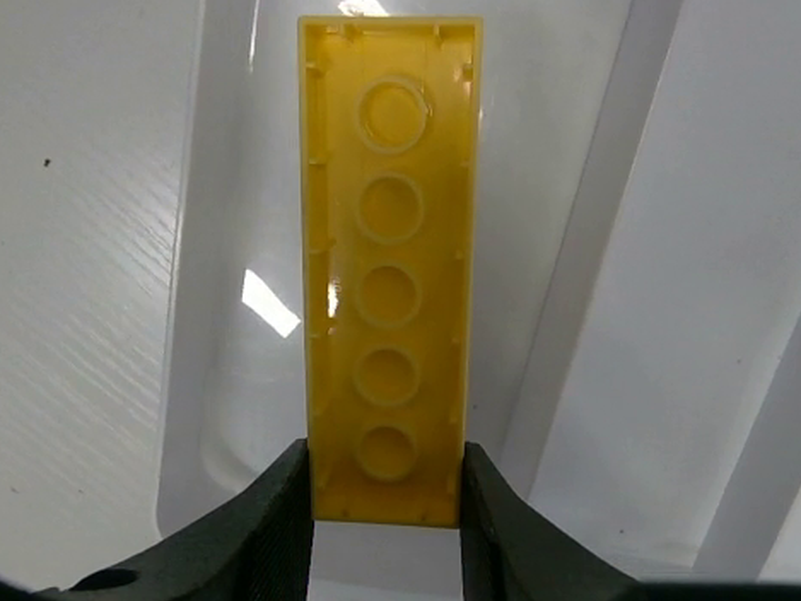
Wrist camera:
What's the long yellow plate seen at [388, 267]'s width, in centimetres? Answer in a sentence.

From the image, the width of the long yellow plate seen at [388, 267] is estimated at 3.0 cm.

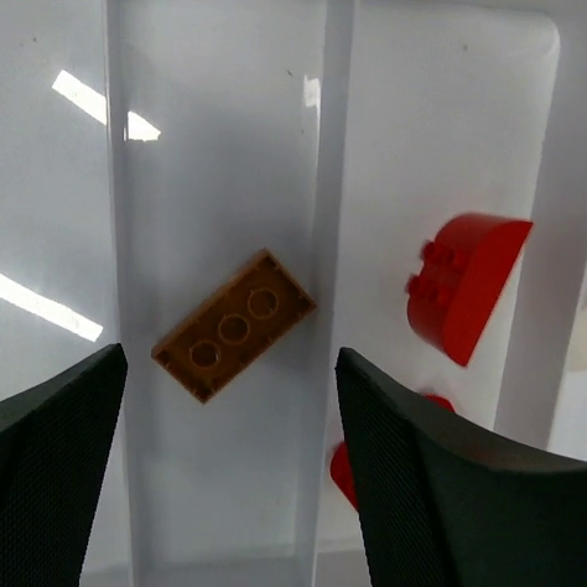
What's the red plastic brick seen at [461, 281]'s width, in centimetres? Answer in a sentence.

From the image, the width of the red plastic brick seen at [461, 281] is estimated at 3.6 cm.

